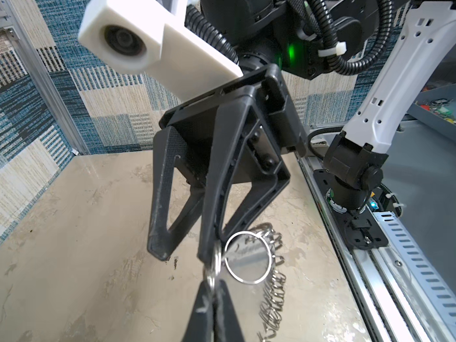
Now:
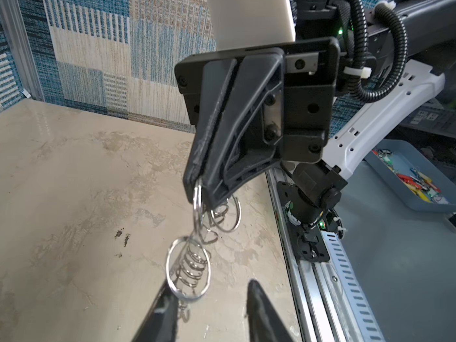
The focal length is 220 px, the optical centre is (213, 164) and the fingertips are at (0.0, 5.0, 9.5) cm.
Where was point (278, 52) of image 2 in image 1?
[246, 94]
